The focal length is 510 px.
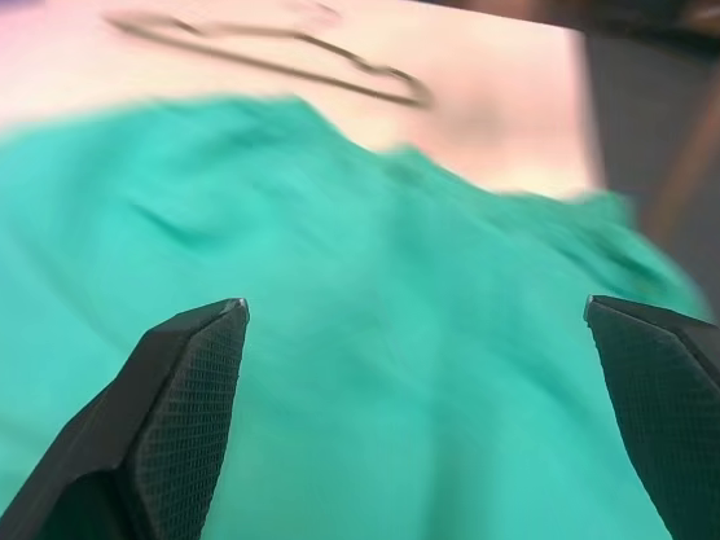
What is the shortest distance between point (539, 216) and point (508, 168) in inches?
3.09

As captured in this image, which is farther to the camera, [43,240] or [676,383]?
[43,240]

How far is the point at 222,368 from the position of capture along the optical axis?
0.297 ft

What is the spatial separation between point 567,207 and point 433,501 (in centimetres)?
18.5

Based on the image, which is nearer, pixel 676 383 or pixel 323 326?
pixel 676 383

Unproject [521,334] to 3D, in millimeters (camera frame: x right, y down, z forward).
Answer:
(63, 26, 199)

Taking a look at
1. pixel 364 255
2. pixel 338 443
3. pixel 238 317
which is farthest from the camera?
pixel 364 255

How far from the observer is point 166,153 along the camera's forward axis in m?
0.28

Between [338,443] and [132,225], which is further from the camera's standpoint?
[132,225]

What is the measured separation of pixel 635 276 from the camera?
9.85 inches

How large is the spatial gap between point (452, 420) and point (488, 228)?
8.9cm

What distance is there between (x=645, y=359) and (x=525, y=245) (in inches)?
5.56

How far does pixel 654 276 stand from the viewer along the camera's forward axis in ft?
0.80

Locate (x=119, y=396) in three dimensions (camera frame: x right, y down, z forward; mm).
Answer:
(-31, 17, 67)

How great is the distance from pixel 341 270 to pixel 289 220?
1.62 inches

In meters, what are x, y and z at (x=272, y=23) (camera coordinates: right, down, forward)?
(-0.083, -0.235, 0.487)

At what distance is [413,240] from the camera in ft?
0.76

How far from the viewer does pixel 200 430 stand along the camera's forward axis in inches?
3.07

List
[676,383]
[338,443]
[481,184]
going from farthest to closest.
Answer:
[481,184] → [338,443] → [676,383]

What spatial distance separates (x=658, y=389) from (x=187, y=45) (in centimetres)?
45.2

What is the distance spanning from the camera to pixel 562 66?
486 mm

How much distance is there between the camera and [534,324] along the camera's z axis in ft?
0.66

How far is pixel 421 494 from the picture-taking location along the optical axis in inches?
6.26
